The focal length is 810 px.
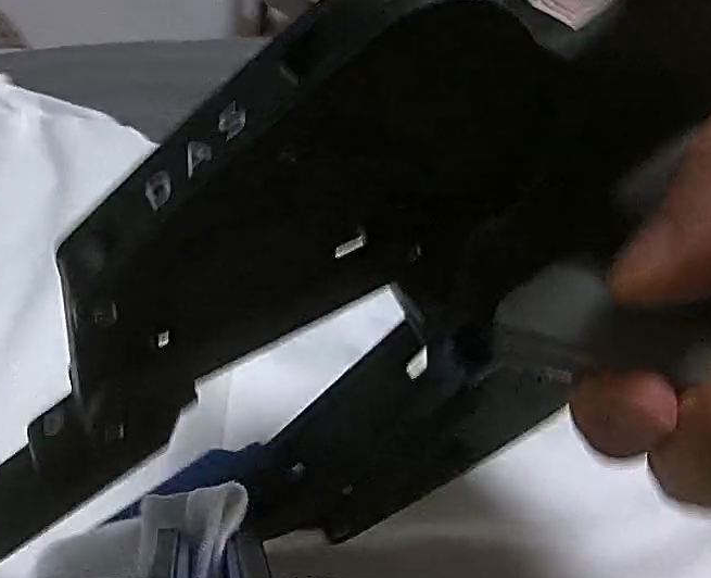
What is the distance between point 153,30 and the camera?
1.701 meters

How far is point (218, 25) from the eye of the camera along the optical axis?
1731 millimetres

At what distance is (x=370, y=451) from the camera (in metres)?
0.177

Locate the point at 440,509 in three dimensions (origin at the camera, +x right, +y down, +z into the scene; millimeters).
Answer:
(27, 65, 233)

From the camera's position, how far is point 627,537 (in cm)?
22.8

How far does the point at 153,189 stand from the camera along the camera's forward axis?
11.7cm

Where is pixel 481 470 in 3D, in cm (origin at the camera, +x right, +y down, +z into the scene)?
(4.1, 5.7, 24.7)

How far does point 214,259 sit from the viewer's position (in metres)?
0.122

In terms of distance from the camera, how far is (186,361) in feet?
0.435

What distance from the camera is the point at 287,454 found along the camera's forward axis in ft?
0.597

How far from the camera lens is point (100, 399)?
13.0 cm

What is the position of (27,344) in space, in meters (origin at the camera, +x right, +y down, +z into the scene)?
(-0.121, 0.020, 0.277)
